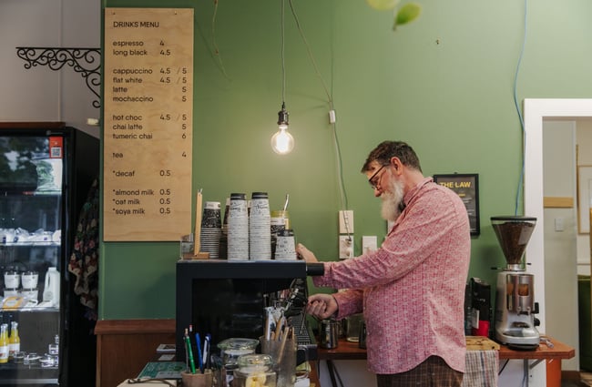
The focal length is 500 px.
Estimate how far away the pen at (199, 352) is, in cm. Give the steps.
Opposite edges: (196, 332), (201, 371)
Real span across the view ≈ 13.1 cm
Apparent span = √((201 - 196)² + (371 - 332)²) = 39 px
Depth = focal length × real span / apparent span = 500 × 13.1 / 39 = 167.9 cm
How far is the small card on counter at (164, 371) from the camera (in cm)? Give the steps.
Opposite edges: (141, 370), (185, 370)
Real span across the view ≈ 16.9 cm
Apparent span = 185 - 141 = 44 px
Depth = focal length × real span / apparent span = 500 × 16.9 / 44 = 192.0 cm
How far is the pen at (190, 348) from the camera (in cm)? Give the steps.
Opposite edges: (185, 328), (193, 373)
Real span across the view ≈ 15.1 cm
Apparent span = √((193 - 185)² + (373 - 328)²) = 46 px
Depth = focal length × real span / apparent span = 500 × 15.1 / 46 = 164.1 cm
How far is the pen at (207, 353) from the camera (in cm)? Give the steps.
Opposite edges: (207, 334), (205, 369)
Real span across the view ≈ 11.7 cm
Apparent span = √((207 - 205)² + (369 - 334)²) = 35 px
Depth = focal length × real span / apparent span = 500 × 11.7 / 35 = 167.1 cm
